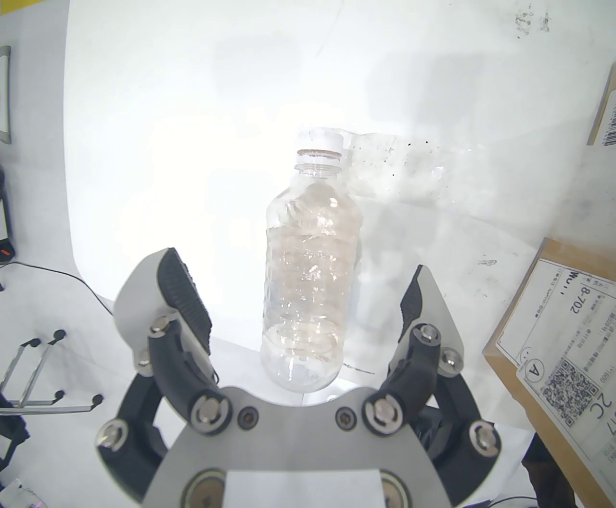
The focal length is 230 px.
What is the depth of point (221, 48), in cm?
17.5
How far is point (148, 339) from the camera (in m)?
0.08
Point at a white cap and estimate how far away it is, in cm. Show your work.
Location: (326, 140)
Opposite edges: (298, 138), (342, 142)
Span in pixels = √((342 − 298)² + (142 − 138)²) = 44 px
Actual span ≈ 2.8 cm
Depth = focal length × actual span ÷ span in pixels = 230 × 2.8 ÷ 44 = 14.6 cm
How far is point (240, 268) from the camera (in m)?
0.22
